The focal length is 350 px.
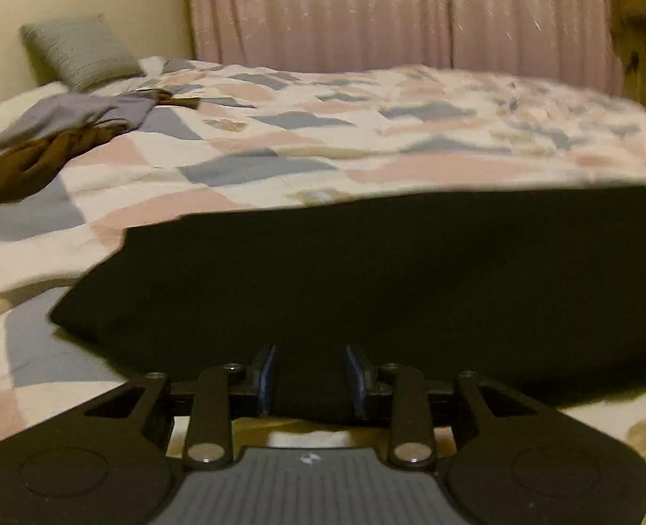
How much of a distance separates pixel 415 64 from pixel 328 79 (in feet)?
2.853

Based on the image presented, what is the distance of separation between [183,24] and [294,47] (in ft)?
2.279

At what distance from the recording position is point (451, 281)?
0.179m

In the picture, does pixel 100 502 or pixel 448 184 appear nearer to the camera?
pixel 100 502

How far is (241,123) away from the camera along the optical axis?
56.4 cm

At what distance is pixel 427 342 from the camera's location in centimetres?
15.0

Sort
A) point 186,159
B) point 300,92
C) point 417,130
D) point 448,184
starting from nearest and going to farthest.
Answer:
point 448,184
point 186,159
point 417,130
point 300,92

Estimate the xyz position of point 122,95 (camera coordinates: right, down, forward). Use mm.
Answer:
(-364, -307, 515)

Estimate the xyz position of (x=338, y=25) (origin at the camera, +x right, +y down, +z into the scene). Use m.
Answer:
(0.092, -1.267, 1.580)

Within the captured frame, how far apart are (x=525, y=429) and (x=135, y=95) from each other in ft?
2.295

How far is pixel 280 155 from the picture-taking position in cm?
40.4

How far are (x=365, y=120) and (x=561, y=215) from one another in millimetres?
457

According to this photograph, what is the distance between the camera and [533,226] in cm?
20.5

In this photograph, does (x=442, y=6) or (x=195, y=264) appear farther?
(x=442, y=6)

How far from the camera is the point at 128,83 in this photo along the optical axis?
103.3 centimetres

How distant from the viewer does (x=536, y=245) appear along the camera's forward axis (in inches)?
7.57

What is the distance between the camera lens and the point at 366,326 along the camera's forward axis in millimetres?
161
